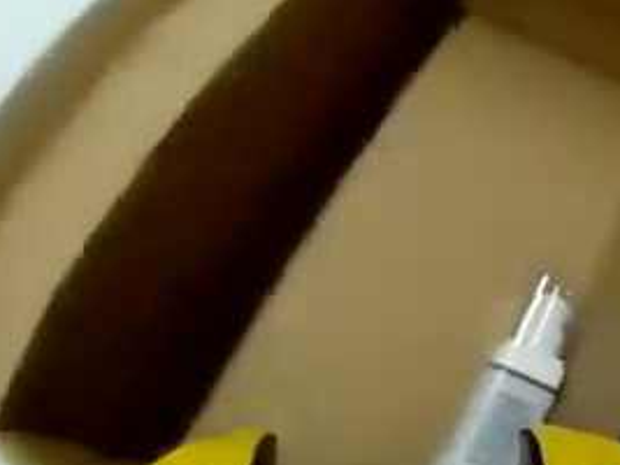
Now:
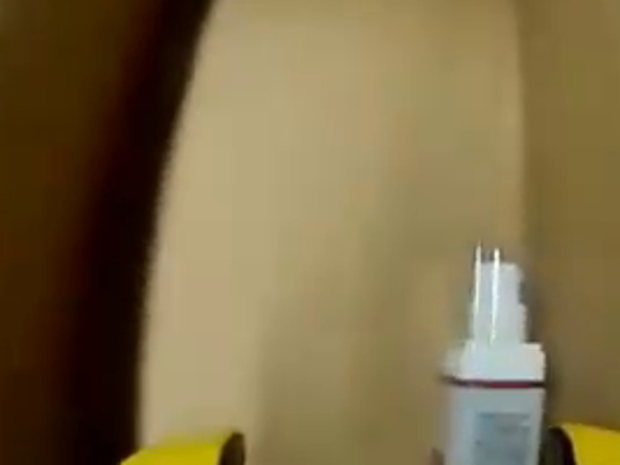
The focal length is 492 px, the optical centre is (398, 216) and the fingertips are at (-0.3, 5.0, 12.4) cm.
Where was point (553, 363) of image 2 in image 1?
[568, 378]
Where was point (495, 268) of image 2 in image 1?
[552, 299]
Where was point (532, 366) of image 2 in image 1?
[552, 375]
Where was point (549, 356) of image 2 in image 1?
[566, 372]
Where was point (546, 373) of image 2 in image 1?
[560, 384]
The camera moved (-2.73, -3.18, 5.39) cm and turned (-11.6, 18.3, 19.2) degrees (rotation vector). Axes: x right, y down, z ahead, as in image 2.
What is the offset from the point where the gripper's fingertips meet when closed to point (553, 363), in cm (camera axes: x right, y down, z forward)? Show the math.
In image 1: (568, 378)
Lens distortion: noticeable, but triangulation still works here
Corrected for the turn = (568, 378) rotated by (11.6, -18.3, -19.2) degrees = (427, 234)
Shift in y = 234 - 363 = -129 px
Pixels from centre = 234 - 216 = 18 px
Depth = (focal length · move down - pixels from centre · move ahead) / shift = (492 · (-3.18) - 18 · 5.39) / (-129) = (-1564.56 - 97.02) / (-129) = -1661.58 / (-129) = 12.9 cm
Right of the camera ≈ 4.4 cm
Down from the camera ≈ 4.1 cm
Offset = (right, down, depth) - fingertips = (4.4, 4.1, 12.9) - (-0.3, 5.0, 12.4) = (4.7, -0.9, 0.5) cm
Between the fingers? maybe
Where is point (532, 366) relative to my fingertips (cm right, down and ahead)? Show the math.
In image 1: (552, 375)
Lens distortion: noticeable, but triangulation still works here
Corrected for the turn = (552, 375) rotated by (11.6, -18.3, -19.2) degrees = (414, 237)
Shift in y = 237 - 366 = -129 px
Pixels from centre = 237 - 216 = 21 px
Depth = (focal length · move down - pixels from centre · move ahead) / shift = (492 · (-3.18) - 21 · 5.39) / (-129) = (-1564.56 - 113.19) / (-129) = -1677.75 / (-129) = 13.0 cm
Right of the camera ≈ 3.7 cm
Down from the camera ≈ 4.2 cm
Offset = (right, down, depth) - fingertips = (3.7, 4.2, 13.0) - (-0.3, 5.0, 12.4) = (4.0, -0.8, 0.6) cm
Between the fingers? maybe
